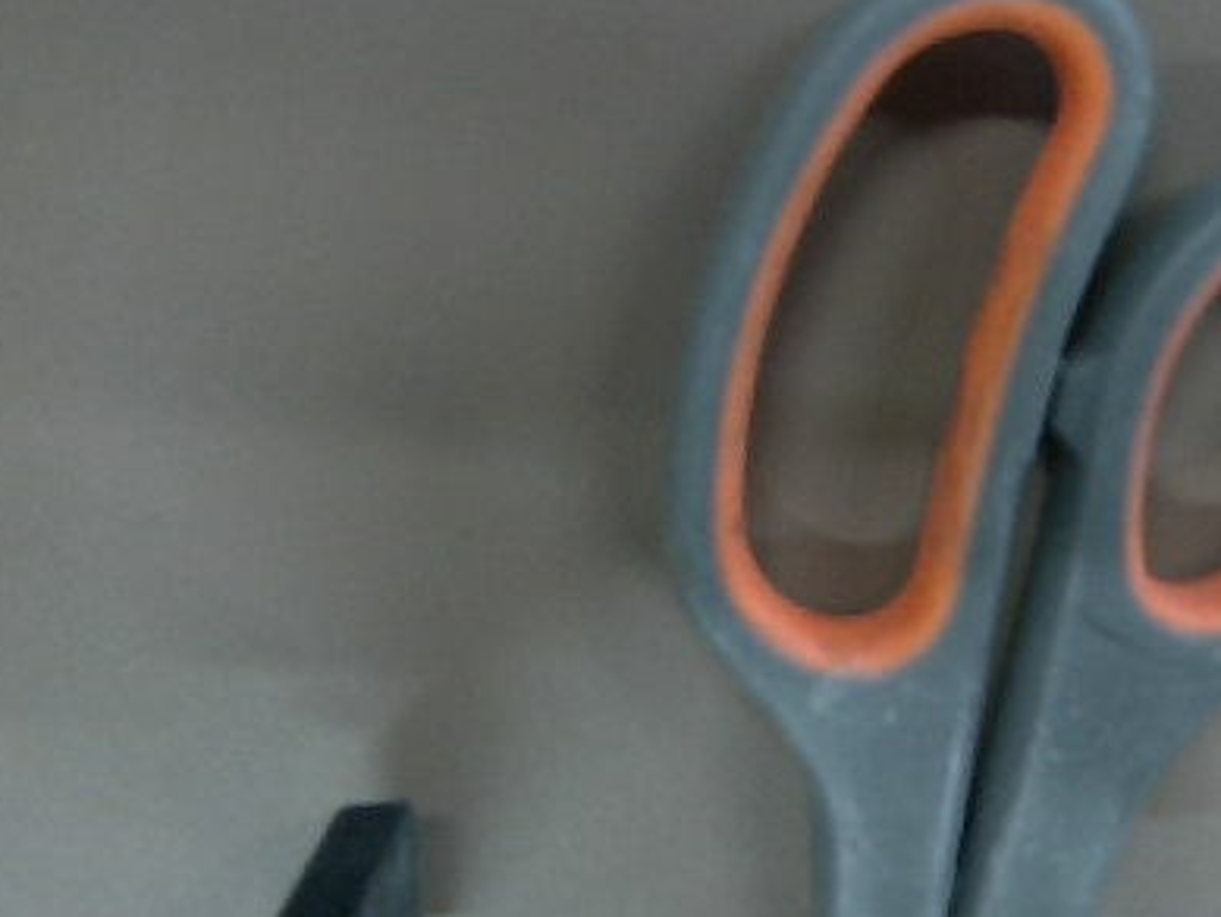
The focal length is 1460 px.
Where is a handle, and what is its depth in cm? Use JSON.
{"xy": [874, 695], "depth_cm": 13.7}
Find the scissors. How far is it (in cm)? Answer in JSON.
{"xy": [987, 720], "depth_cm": 14.5}
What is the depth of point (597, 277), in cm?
14.0
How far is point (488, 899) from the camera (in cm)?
14.8
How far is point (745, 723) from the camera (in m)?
0.15
